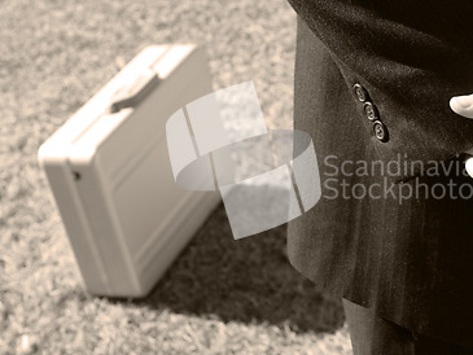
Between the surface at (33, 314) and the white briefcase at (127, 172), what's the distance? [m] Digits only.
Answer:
0.35
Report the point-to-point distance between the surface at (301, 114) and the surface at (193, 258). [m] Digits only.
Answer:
1.18
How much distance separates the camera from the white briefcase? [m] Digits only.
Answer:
2.73
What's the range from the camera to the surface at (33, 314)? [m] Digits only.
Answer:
2.81
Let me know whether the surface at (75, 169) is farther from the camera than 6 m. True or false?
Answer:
False
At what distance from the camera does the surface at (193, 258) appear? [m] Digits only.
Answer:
2.92
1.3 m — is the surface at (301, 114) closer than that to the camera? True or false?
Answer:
False
